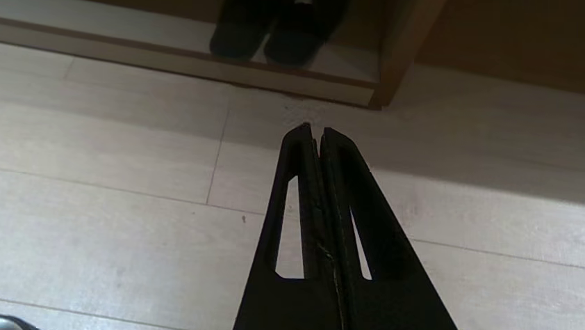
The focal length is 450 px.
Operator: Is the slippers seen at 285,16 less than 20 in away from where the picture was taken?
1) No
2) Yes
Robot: 1
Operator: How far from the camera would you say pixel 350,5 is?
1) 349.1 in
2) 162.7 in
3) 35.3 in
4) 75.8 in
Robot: 3
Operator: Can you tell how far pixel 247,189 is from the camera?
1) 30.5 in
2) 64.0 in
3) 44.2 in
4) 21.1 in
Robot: 1
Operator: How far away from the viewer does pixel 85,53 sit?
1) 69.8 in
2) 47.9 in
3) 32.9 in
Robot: 3
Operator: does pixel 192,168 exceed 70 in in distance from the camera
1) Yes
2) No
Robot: 2
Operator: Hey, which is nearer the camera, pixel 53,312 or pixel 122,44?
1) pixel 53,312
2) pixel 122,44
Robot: 1
